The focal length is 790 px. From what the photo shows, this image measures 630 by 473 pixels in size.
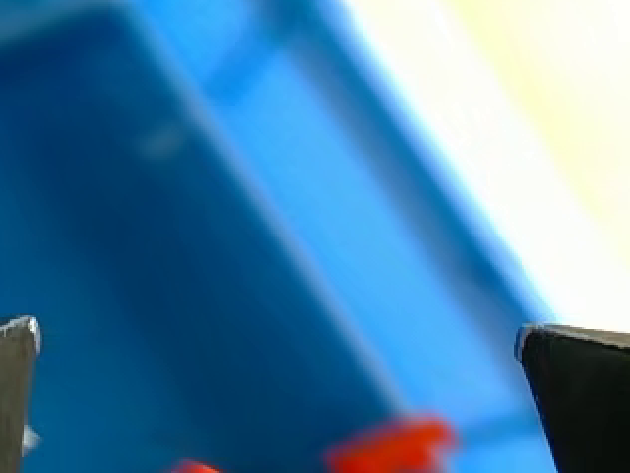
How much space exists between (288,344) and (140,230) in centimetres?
5.1

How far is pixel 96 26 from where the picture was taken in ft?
0.681

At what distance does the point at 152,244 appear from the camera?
0.209 meters

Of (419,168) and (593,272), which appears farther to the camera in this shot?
(593,272)

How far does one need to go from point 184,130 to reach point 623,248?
0.168 meters

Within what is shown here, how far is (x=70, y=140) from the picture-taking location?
0.207 meters

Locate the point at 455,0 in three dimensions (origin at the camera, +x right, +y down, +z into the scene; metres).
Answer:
(0.050, -0.085, 0.307)

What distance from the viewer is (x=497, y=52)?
0.307m

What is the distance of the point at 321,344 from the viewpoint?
8.58 inches

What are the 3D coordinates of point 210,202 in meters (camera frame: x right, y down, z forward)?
(-0.029, -0.009, 0.217)

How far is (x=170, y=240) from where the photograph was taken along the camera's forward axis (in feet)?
0.693

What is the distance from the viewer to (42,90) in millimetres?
204

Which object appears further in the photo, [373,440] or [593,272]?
[593,272]

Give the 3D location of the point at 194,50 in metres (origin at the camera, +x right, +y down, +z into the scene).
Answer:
(-0.032, -0.049, 0.212)

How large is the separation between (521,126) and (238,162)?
0.125 m

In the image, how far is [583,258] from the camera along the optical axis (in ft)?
0.929

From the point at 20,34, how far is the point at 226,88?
5.3cm

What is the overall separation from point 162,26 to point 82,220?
5.5cm

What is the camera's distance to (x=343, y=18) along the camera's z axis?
187 mm

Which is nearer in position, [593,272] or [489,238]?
[489,238]

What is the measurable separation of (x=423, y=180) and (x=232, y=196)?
0.057 meters
